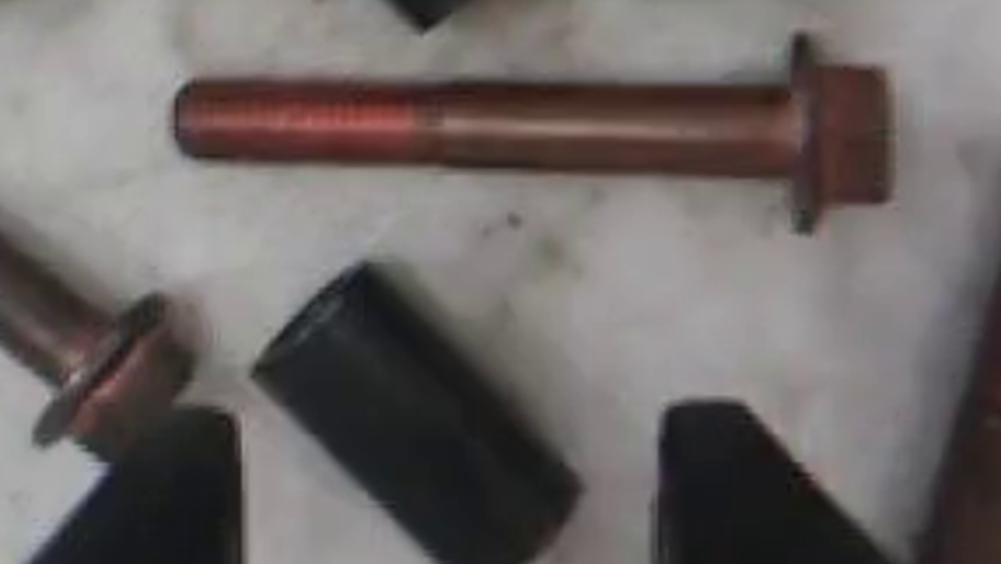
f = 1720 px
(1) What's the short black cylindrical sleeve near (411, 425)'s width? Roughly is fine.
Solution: ~2 cm.
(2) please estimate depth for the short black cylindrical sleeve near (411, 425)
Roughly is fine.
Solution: ~18 cm.
